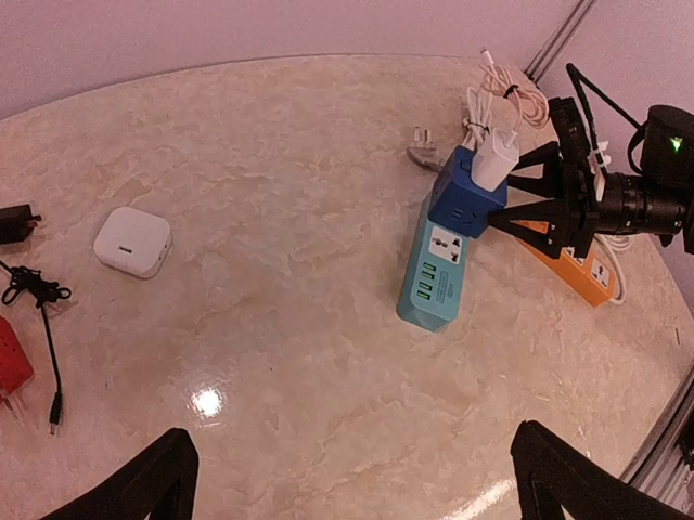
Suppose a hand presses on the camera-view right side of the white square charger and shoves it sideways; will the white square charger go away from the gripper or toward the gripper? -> Away from the gripper.
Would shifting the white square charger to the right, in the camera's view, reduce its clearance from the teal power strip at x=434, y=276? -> Yes.
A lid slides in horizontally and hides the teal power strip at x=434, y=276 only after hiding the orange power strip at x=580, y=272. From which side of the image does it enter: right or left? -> Right.
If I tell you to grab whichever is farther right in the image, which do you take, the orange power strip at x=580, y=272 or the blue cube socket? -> The orange power strip.
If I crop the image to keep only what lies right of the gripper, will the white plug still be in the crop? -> Yes.
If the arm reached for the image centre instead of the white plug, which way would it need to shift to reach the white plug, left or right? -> Right.
